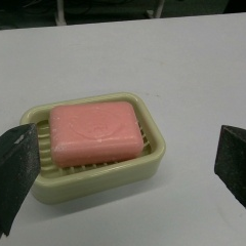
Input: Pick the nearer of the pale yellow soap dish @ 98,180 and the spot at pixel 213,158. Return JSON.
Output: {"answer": "pale yellow soap dish @ 98,180"}
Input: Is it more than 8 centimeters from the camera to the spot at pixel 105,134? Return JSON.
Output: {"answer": true}
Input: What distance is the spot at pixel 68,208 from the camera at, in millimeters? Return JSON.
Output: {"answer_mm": 185}
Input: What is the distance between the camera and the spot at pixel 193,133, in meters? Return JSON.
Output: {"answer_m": 0.26}
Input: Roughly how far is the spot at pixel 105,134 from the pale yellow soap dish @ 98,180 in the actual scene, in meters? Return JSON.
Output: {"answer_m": 0.04}
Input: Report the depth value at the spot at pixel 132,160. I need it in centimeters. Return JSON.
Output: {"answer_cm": 19}
